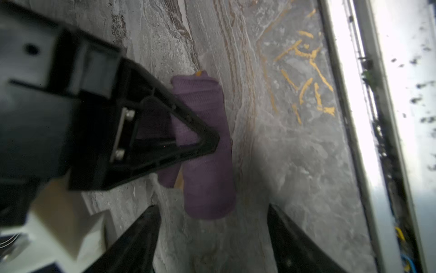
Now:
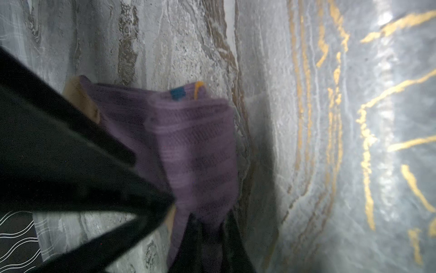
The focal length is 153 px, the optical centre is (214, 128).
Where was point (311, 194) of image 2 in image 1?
[244, 105]
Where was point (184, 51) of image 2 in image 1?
[158, 37]
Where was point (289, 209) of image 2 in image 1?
[235, 120]
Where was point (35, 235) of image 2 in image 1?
hidden
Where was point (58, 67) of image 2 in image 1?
hidden
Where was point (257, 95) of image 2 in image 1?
[205, 52]
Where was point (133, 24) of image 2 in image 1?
[122, 27]
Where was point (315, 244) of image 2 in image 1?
[253, 137]
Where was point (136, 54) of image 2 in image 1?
[126, 48]
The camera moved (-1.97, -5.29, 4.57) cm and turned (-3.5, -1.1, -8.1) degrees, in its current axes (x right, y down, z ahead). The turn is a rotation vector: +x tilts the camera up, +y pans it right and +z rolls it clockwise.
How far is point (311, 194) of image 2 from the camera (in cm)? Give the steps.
In image 1: (244, 105)
Lens distortion: small
Without the rotation = (244, 105) rotated by (3.5, 1.1, 8.1) degrees = (251, 100)
Disparity in y = 100 − 194 = -94 px
Pixels from centre = 100 − 128 = -28 px
Depth = (focal length × move down − pixels from centre × move ahead) ÷ disparity = (153 × (-5.29) − (-28) × 4.57) ÷ (-94) = (-809.37 − (-127.96)) ÷ (-94) = -681.41 ÷ (-94) = 7.2 cm
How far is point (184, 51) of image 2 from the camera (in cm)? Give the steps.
In image 1: (158, 37)
Lens distortion: small, but non-square pixels can throw off triangulation
Depth ≈ 10.3 cm
